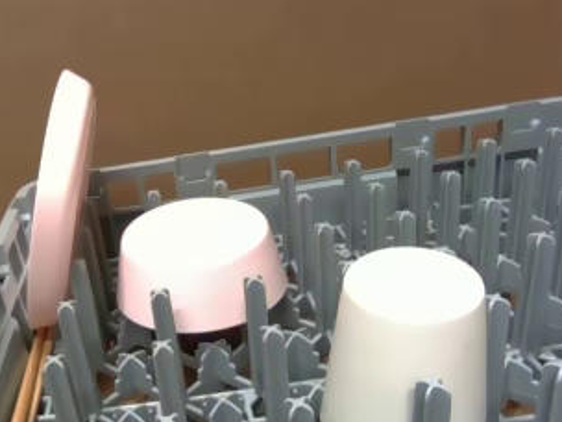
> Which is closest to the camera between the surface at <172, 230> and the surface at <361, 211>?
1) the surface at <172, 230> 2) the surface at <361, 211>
1
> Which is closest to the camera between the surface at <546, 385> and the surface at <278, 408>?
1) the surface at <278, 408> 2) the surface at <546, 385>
2
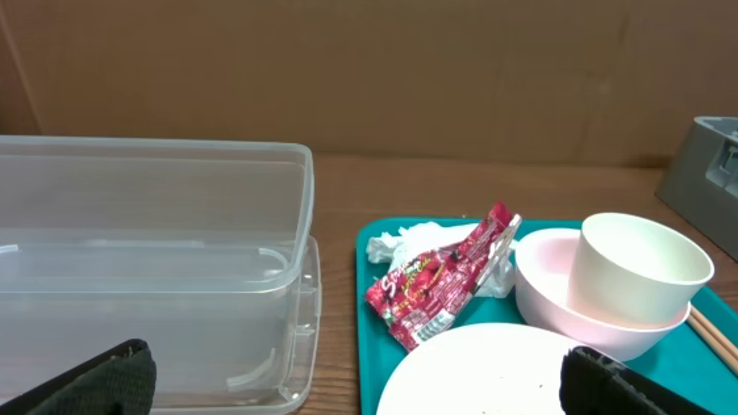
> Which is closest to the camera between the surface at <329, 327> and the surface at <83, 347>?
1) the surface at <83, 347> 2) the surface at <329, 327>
1
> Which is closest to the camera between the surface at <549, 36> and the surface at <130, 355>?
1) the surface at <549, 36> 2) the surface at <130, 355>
2
